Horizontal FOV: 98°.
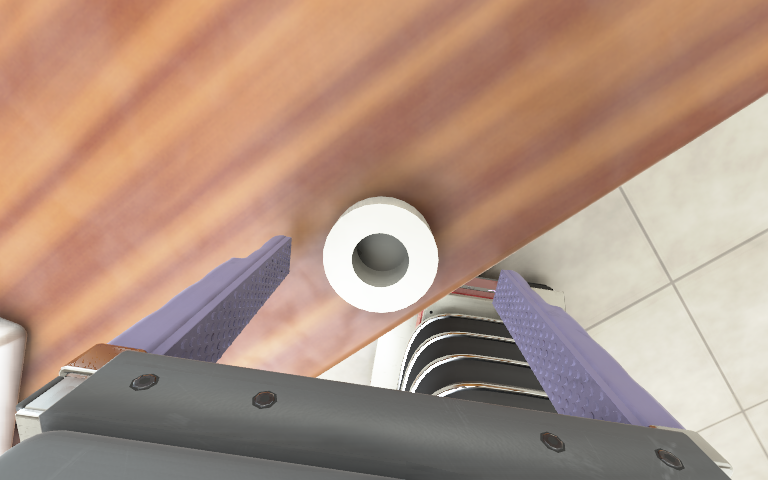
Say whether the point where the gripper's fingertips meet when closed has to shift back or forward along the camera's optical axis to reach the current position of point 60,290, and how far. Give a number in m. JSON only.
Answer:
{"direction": "forward", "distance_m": 0.031}

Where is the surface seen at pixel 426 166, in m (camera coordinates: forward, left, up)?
(0.205, -0.026, 0.045)

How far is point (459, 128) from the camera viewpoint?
0.651 ft

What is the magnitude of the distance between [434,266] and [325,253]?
6.5 cm

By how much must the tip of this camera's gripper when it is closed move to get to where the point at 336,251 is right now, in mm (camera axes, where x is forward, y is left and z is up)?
(-12, 34, 12)

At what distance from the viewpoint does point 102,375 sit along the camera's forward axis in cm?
6.6

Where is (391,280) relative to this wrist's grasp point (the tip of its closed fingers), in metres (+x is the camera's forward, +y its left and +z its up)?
(0.000, 0.001, -0.006)

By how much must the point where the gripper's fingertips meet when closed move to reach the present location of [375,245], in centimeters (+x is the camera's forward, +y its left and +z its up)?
(1.4, 1.2, 1.6)

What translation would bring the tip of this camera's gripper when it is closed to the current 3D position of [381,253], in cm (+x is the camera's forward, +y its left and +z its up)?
(1.5, 0.8, 1.0)

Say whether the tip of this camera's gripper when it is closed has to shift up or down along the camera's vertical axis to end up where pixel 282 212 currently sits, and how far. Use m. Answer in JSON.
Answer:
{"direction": "up", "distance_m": 0.037}

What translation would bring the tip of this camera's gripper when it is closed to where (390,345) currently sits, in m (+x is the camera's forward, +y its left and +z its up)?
(0.754, -0.013, -0.285)

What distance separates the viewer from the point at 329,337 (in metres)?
0.242

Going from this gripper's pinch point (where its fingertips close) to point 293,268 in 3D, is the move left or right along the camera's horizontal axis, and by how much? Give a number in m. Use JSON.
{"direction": "left", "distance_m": 0.068}

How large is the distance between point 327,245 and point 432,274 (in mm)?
64

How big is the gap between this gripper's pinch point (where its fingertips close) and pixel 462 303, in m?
0.683

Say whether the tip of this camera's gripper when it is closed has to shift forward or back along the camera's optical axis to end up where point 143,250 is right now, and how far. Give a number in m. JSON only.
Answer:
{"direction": "forward", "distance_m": 0.020}

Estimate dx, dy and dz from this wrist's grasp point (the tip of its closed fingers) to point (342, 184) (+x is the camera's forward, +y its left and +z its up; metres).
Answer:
(0.003, 0.032, 0.054)

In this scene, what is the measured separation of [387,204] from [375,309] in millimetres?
66

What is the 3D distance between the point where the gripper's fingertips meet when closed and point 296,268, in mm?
69

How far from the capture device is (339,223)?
19.1 cm
